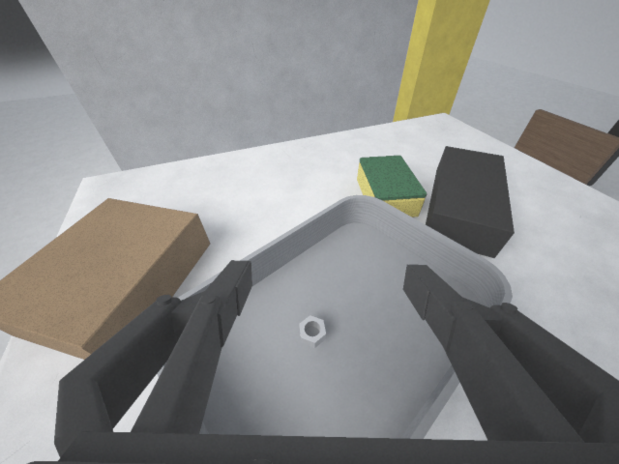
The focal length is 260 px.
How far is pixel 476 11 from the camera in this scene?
1328mm

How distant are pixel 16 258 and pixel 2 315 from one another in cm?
187.4

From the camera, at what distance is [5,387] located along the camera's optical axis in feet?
0.609

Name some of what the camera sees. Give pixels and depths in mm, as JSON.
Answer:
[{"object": "tray", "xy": [363, 324], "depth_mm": 212}, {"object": "sponge", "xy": [391, 183], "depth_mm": 296}, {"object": "nut", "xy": [315, 324], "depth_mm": 206}, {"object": "box", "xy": [100, 275], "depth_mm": 199}]

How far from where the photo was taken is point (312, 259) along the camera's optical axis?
260mm

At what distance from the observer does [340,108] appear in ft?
2.075

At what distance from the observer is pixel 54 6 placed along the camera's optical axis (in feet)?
1.230

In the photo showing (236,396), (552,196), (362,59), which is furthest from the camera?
(362,59)

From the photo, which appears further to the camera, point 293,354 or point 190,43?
point 190,43

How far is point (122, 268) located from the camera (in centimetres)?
20.4

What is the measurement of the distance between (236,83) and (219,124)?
0.296 feet

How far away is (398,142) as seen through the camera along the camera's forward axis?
1.448ft

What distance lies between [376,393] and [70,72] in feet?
2.061

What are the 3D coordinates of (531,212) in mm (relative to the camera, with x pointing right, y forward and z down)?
(266, 310, -24)

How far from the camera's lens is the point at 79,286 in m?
0.192

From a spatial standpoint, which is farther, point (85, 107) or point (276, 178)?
point (85, 107)

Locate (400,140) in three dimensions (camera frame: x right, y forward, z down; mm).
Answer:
(157, 446, -157)

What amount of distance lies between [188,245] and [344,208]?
0.160 metres
